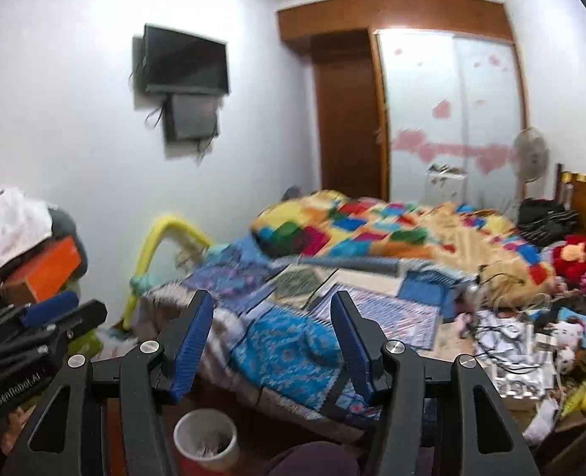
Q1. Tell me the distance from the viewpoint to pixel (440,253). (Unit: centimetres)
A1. About 81.6 centimeters

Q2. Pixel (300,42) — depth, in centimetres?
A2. About 229.3 centimeters

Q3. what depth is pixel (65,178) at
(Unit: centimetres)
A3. About 80.4 centimeters

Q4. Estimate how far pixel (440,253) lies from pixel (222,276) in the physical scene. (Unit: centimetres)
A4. About 75.7 centimeters

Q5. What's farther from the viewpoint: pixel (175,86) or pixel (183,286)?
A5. Pixel (175,86)

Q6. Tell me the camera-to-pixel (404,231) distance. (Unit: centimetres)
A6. About 94.6 centimeters

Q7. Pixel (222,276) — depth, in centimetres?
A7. About 80.4 centimeters

